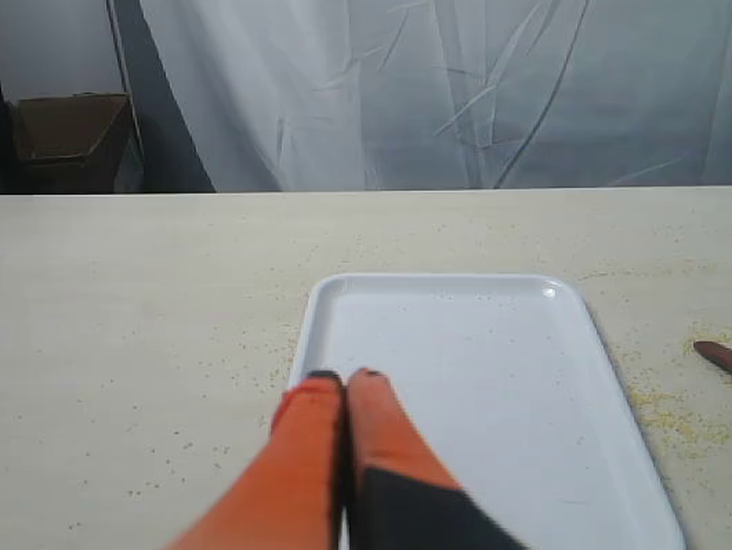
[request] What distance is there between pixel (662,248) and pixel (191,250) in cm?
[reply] 41.6 cm
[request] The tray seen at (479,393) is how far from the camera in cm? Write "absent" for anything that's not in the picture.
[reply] 43.4 cm
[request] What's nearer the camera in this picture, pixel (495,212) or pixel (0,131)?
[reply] pixel (495,212)
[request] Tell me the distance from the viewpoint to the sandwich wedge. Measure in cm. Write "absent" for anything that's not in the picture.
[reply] absent
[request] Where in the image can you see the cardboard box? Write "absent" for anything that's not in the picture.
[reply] (44,143)
